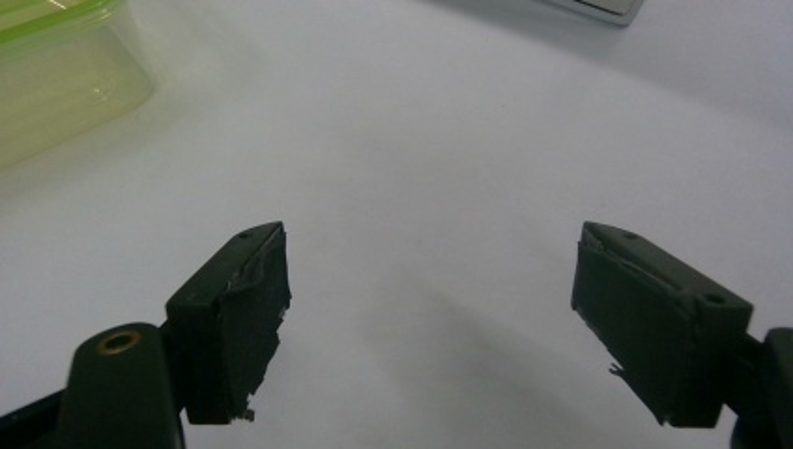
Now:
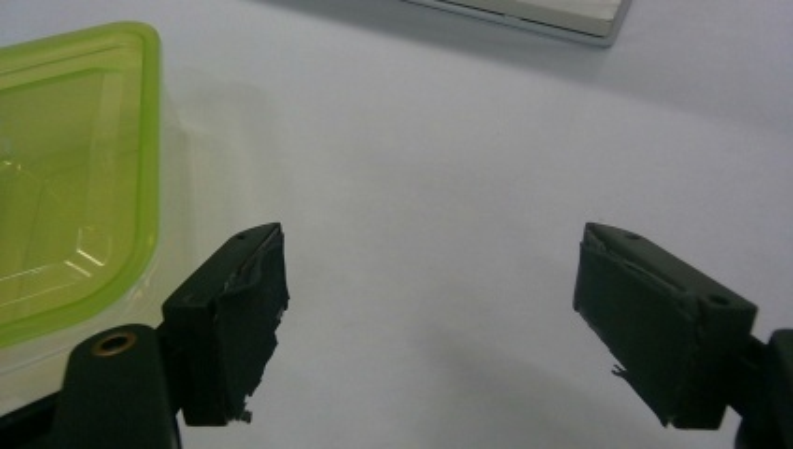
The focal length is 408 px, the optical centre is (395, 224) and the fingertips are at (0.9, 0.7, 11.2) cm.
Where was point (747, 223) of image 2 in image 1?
[749, 221]
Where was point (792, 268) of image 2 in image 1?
[792, 270]
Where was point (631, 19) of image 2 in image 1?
[651, 0]
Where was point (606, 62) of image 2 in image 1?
[622, 42]
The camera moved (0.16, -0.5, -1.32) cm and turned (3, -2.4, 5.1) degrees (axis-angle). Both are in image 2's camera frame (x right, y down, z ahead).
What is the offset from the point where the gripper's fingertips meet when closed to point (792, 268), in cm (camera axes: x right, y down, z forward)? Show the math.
Match in image 1: (792, 270)
Lens distortion: small
Without the rotation = (792, 270) rotated by (-3, 2.4, -5.1) degrees = (833, 256)
Shift in x = 833 - 792 = 41 px
Pixels from centre = 833 - 395 = 438 px
Depth = (focal length * move right - pixels from centre * move ahead) / shift = (408 * 0.16 - 438 * (-1.32)) / 41 = (65.28 - (-578.16)) / 41 = 643.44 / 41 = 15.7 cm
Right of the camera = (x - centre x) * depth / focal length = (792 - 395) * 15.7 / 408 = 15.3 cm
Down from the camera = (y - centre y) * depth / focal length = (268 - 224) * 15.7 / 408 = 1.7 cm
Offset = (right, down, depth) - fingertips = (15.3, 1.7, 15.7) - (0.9, 0.7, 11.2) = (14.4, 1.0, 4.5) cm
If I closed now, would that point be between the fingertips? no
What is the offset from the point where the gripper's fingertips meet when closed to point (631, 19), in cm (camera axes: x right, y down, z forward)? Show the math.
Match in image 1: (651, 0)
Lens distortion: small
Without the rotation = (651, 0) rotated by (-3, 2.4, -5.1) degrees = (647, -1)
Shift in y = -1 - 19 = -20 px
Pixels from centre = -1 - 224 = -225 px
Depth = (focal length * move down - pixels from centre * move ahead) / shift = (408 * (-0.5) - (-225) * (-1.32)) / (-20) = (-204 - 297) / (-20) = -501 / (-20) = 25.1 cm
Right of the camera = (x - centre x) * depth / focal length = (631 - 395) * 25.1 / 408 = 14.5 cm
Down from the camera = (y - centre y) * depth / focal length = (19 - 224) * 25.1 / 408 = -12.6 cm
Offset = (right, down, depth) - fingertips = (14.5, -12.6, 25.1) - (0.9, 0.7, 11.2) = (13.6, -13.3, 13.9) cm
If I closed now, would that point be between the fingertips? no
